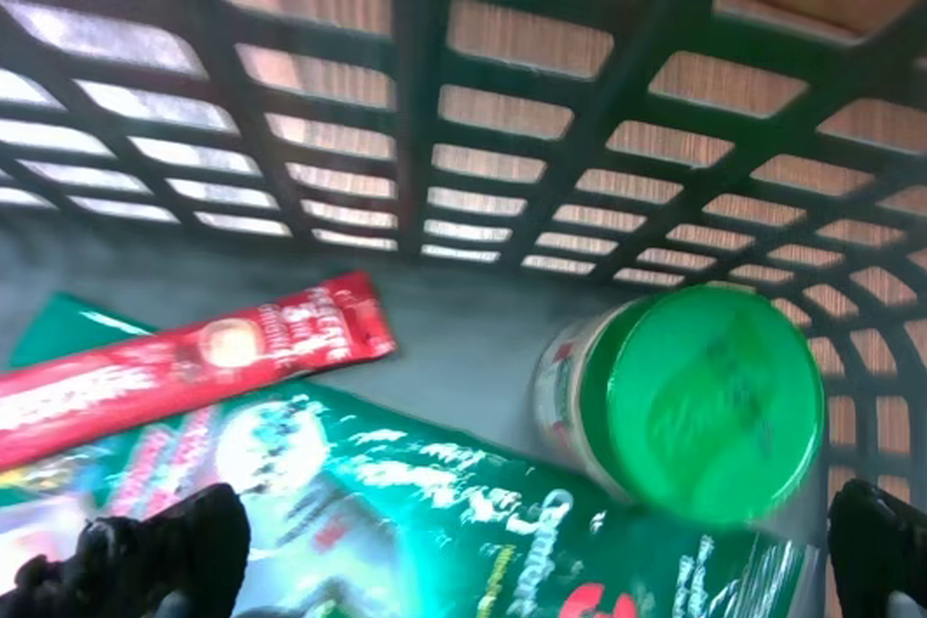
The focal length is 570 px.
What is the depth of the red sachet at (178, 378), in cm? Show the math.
Real size ≈ 2.8 cm
Opposite edges: (164, 331), (188, 410)
Apparent size = √((188 - 164)² + (410 - 331)²) = 83 px
Distance = focal length × real size / apparent size = 570 × 2.8 / 83 = 19.2 cm
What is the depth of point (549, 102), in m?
0.113
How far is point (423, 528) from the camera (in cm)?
20.4
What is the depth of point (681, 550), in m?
0.222
